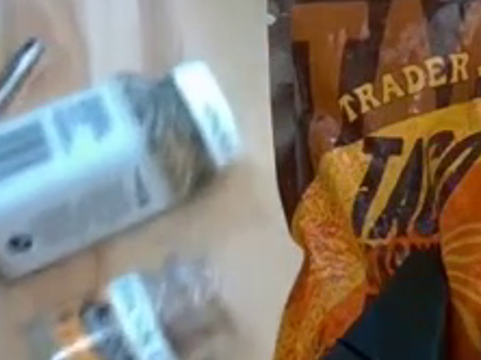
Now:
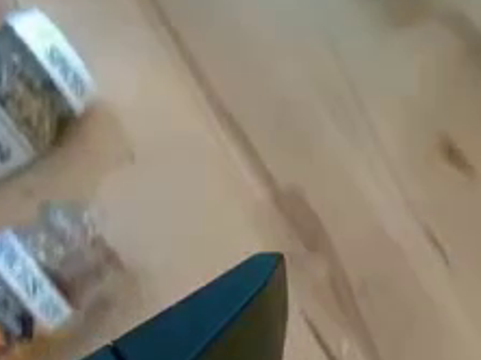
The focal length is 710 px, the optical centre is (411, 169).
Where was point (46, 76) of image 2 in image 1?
[196, 130]
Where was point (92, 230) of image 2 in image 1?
[210, 289]
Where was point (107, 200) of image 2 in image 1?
[231, 259]
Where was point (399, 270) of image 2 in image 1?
out of view
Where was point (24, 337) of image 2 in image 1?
out of view
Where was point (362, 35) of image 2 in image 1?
out of view
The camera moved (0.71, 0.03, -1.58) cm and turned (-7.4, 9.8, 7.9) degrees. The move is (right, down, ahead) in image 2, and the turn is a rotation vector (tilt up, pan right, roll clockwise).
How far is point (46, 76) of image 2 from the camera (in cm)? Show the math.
Match in image 1: (196, 130)
Lens distortion: small
Without the rotation = (196, 130) rotated by (7.4, -9.8, -7.9) degrees = (41, 72)
Shift in x = 41 - 46 = -5 px, too small to triangulate
Estimated depth ~ 26.1 cm
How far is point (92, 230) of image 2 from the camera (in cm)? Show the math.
Match in image 1: (210, 289)
Lens distortion: small
Without the rotation = (210, 289) rotated by (7.4, -9.8, -7.9) degrees = (89, 237)
Shift in y = 237 - 230 = 7 px, too small to triangulate
Estimated depth ~ 23.0 cm
